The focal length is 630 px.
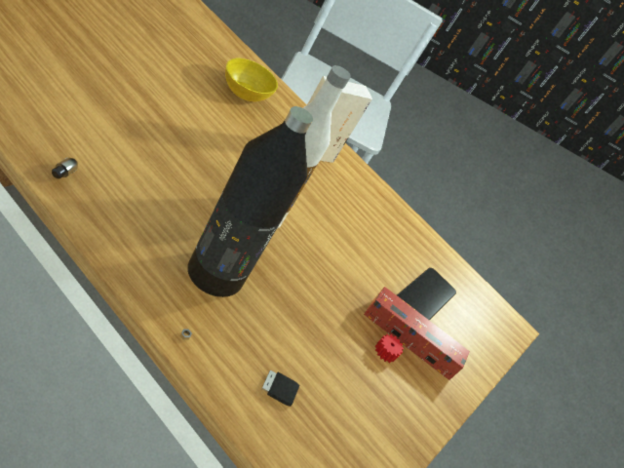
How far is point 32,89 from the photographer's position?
104.2 centimetres

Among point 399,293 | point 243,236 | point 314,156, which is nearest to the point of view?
point 243,236

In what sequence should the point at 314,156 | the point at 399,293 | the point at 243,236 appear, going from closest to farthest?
the point at 243,236 < the point at 314,156 < the point at 399,293

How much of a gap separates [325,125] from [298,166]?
0.585 ft

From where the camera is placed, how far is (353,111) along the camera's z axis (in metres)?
1.186

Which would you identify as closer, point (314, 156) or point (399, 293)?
point (314, 156)

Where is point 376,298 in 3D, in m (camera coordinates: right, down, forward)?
(0.104, 0.104, 1.005)

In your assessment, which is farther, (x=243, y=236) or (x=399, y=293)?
(x=399, y=293)

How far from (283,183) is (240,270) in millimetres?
172

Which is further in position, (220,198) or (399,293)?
(399,293)

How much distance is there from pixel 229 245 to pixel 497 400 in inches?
71.77

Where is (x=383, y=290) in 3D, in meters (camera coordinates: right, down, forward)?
(0.117, 0.092, 1.026)

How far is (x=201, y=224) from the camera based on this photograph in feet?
3.291

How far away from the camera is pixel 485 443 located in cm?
218.9

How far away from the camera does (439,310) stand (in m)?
1.106

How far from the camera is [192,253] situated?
0.929m

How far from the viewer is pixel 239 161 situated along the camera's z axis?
795 mm

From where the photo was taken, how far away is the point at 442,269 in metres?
1.202

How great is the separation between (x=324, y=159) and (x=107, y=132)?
1.381 ft

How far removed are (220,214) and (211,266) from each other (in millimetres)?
87

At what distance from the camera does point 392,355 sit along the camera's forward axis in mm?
971

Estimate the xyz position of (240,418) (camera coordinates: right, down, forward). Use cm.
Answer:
(-9.1, 23.5, 80.4)

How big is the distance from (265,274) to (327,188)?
287 millimetres
